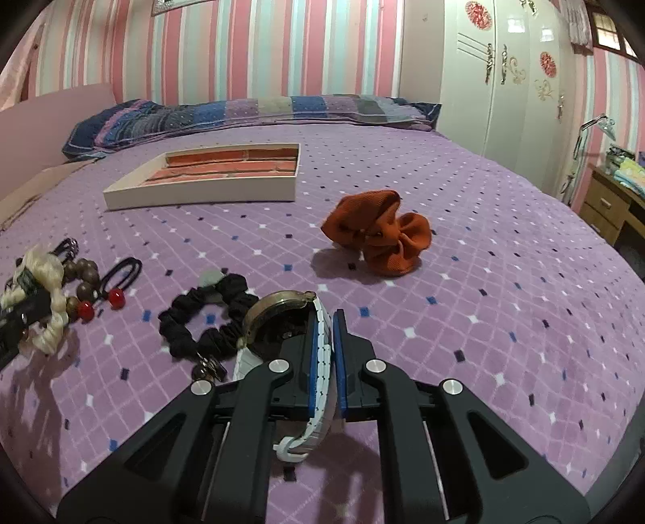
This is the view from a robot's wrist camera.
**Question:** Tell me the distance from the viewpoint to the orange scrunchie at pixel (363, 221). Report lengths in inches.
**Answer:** 6.8 in

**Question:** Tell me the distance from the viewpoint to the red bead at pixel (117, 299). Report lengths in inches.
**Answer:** 5.6 in

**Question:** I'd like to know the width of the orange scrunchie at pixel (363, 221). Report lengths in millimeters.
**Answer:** 48 mm

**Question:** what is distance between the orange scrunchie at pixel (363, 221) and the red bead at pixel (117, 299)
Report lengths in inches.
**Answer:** 7.8 in

